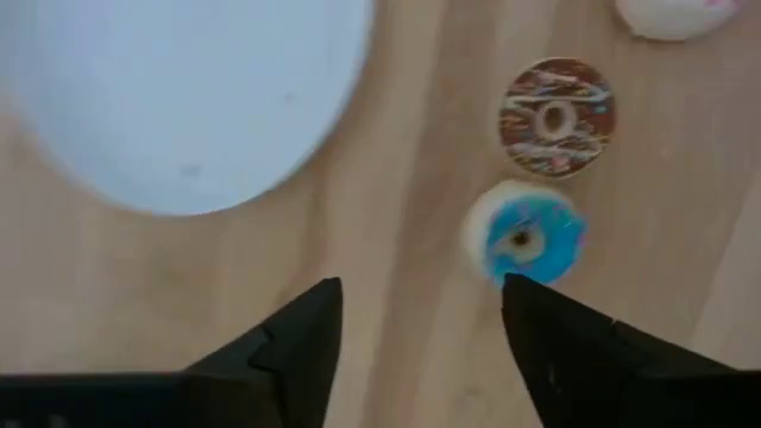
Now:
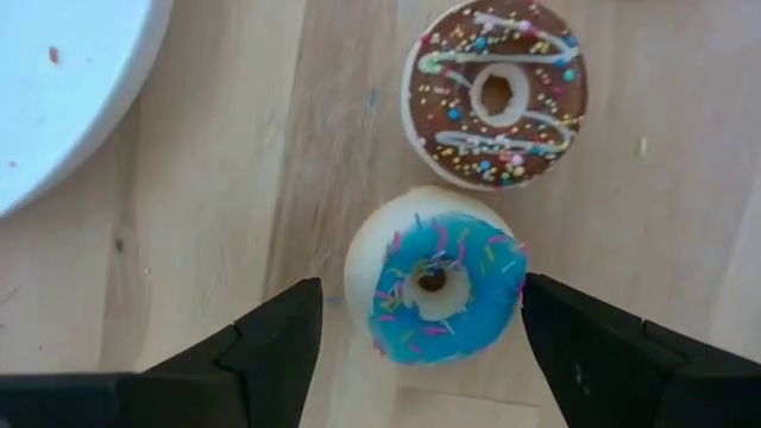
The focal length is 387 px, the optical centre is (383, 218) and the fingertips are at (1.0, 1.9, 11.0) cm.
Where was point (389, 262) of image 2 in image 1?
[491, 228]
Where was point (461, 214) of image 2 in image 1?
[534, 198]
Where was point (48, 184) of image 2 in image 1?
[289, 174]
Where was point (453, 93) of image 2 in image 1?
[525, 120]
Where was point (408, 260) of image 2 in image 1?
[504, 227]
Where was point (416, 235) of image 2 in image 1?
[506, 213]
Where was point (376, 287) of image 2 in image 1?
[485, 243]
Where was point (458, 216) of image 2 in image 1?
[532, 199]
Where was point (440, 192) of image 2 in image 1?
[518, 183]
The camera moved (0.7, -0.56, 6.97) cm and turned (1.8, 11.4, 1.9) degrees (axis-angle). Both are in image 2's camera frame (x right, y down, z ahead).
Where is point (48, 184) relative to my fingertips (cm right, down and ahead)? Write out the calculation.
In image 1: (289, 174)
Lens distortion: small
Corrected for the turn = (289, 174) rotated by (-1.8, -11.4, -1.9) degrees = (201, 188)
Parallax in x = 201 - 48 = 153 px
Pixels from centre = 201 - 383 = -182 px
Depth = (focal length · move right - pixels from centre · move ahead) / parallax = (387 · 0.7 - (-182) · 6.97) / 153 = (270.9 - (-1268.54)) / 153 = 1539.44 / 153 = 10.1 cm
Right of the camera ≈ -8.9 cm
Down from the camera ≈ -0.9 cm
From the fingertips = (right, down, depth) - fingertips = (-8.9, -0.9, 10.1) - (1.0, 1.9, 11.0) = (-9.9, -2.8, -0.9) cm
Between the fingers? no
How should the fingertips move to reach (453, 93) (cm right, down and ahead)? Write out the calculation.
In image 1: (525, 120)
Lens distortion: small
Corrected for the turn = (525, 120) rotated by (-1.8, -11.4, -1.9) degrees = (439, 134)
Parallax in y = 134 - 93 = 41 px
Pixels from centre = 134 - 218 = -84 px
Depth = (focal length · move down - pixels from centre · move ahead) / parallax = (387 · (-0.56) - (-84) · 6.97) / 41 = (-216.72 - (-585.48)) / 41 = 368.76 / 41 = 9.0 cm
Right of the camera = (x - centre x) · depth / focal length = (453 - 383) · 9.0 / 387 = 1.6 cm
Down from the camera = (y - centre y) · depth / focal length = (93 - 218) · 9.0 / 387 = -2.9 cm
From the fingertips = (right, down, depth) - fingertips = (1.6, -2.9, 9.0) - (1.0, 1.9, 11.0) = (0.6, -4.8, -2.0) cm
Between the fingers? no
